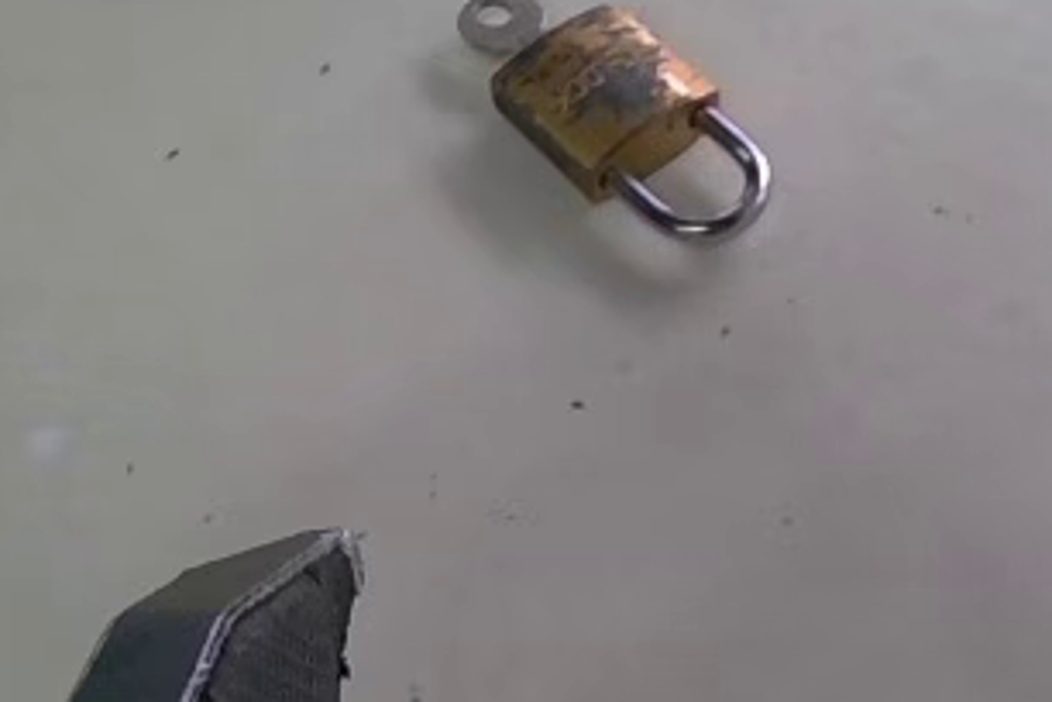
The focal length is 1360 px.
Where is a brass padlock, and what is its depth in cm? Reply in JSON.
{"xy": [613, 91], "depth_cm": 17.3}
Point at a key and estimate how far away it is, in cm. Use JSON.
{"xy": [489, 22], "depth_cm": 19.2}
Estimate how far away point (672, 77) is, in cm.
17.3
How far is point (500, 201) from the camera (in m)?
0.18
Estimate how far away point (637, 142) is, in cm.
17.2
